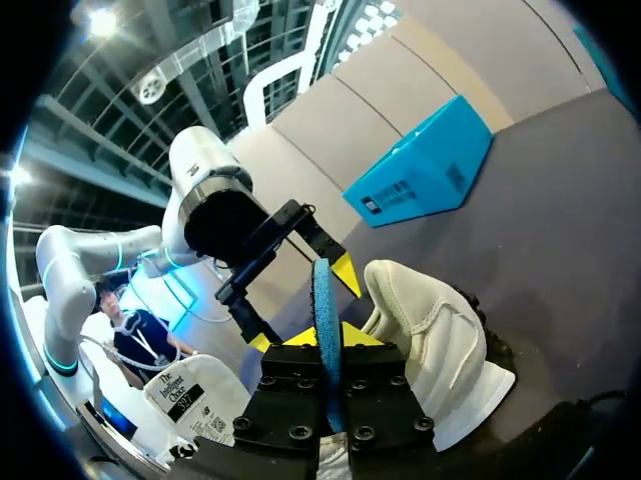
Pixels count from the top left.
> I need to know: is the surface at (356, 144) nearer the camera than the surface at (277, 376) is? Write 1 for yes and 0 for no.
0
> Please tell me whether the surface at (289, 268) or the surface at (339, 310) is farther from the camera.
surface at (289, 268)
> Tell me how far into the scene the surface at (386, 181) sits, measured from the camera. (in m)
0.42
